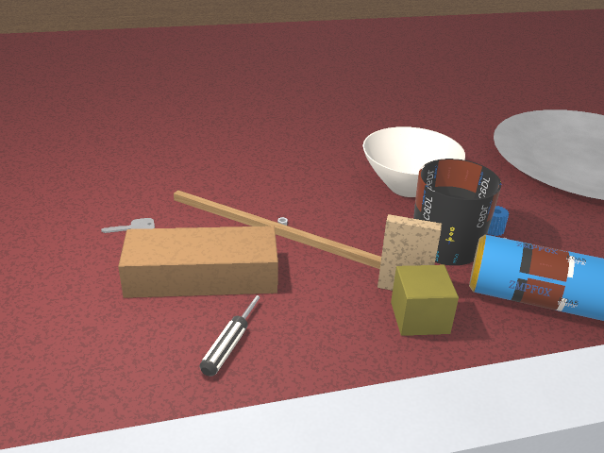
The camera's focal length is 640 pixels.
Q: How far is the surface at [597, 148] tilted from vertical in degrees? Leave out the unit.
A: 90
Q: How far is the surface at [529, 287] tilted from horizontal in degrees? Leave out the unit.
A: 80
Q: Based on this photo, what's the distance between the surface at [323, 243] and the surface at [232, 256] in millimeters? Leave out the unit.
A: 107
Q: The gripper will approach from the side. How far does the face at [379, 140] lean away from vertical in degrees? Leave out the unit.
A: 29
